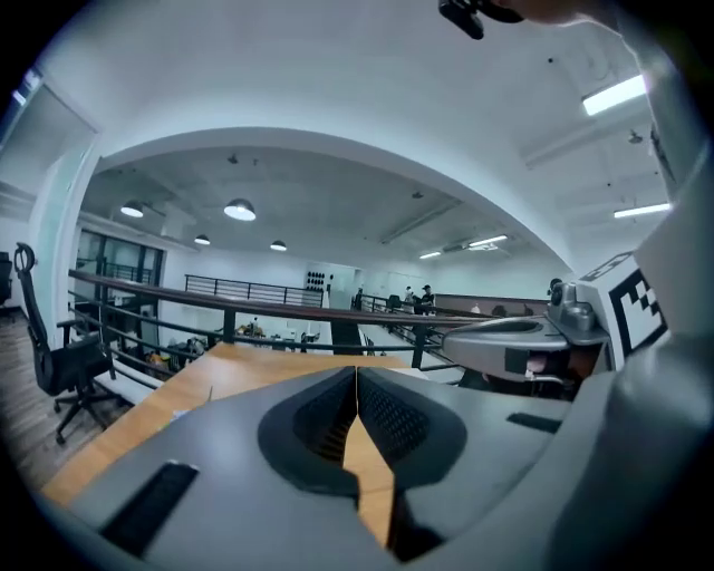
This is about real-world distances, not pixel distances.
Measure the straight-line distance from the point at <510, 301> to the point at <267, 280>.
About 8.12m.
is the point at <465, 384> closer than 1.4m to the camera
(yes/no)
Yes.
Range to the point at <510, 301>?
About 3.79m.
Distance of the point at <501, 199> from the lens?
About 1.32m.
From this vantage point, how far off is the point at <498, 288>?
About 4.21m.
